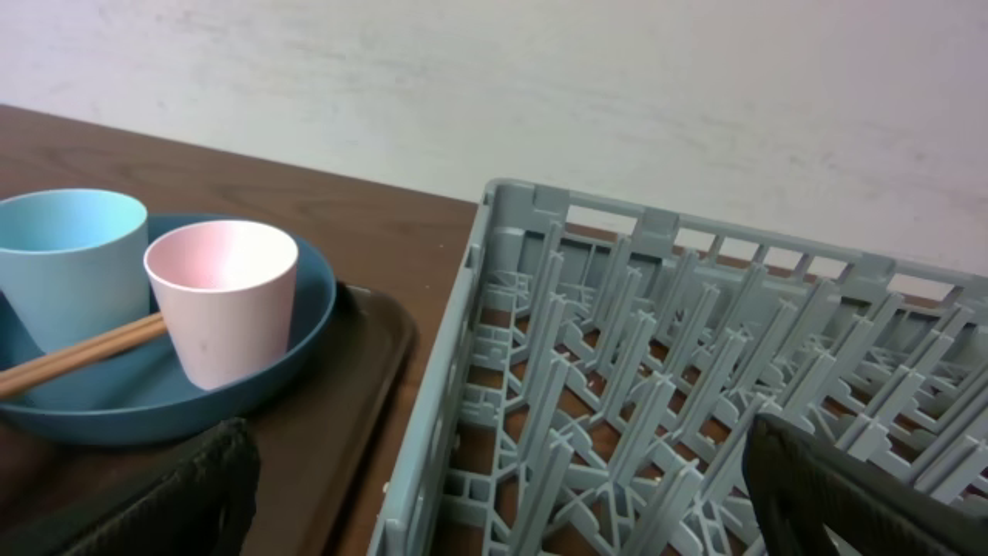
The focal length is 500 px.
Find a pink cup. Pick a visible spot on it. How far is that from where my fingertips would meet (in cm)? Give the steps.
Where the fingertips would meet: at (488, 459), depth ≈ 9.5 cm
Pink cup: at (221, 263), depth ≈ 30.6 cm
Ahead = object depth − fingertip depth = 30.6 − 9.5 = 21.1 cm
Right of the fingertips ≈ -16.4 cm
Down from the fingertips ≈ -4.2 cm
Distance = √(ahead² + right² + down²) = √(21.1² + (-16.4)² + (-4.2)²) = 27.1 cm
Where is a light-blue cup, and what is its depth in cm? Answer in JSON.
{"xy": [73, 230], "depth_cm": 29.9}
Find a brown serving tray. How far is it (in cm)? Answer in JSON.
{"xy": [314, 423], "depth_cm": 29.3}
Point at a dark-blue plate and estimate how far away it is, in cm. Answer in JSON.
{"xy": [159, 408], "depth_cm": 23.1}
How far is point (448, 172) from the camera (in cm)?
61.3
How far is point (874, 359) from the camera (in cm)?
44.0
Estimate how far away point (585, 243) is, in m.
0.428
